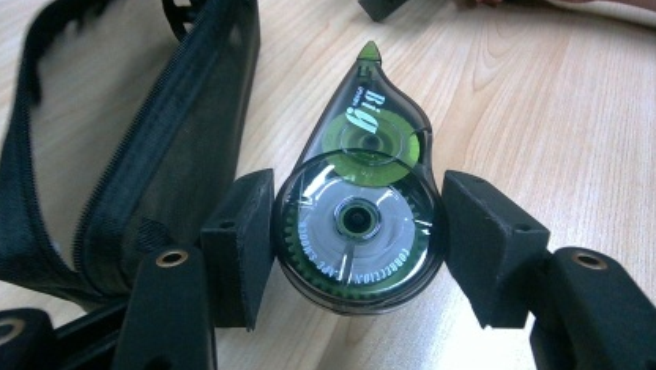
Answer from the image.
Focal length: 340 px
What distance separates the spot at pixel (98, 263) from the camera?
0.10 m.
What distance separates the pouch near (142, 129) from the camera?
0.11 m.
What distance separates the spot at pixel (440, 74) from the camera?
0.25 m.
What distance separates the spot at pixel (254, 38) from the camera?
0.20 m.
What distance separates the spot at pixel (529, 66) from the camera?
0.25 m.
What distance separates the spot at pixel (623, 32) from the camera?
0.28 m.
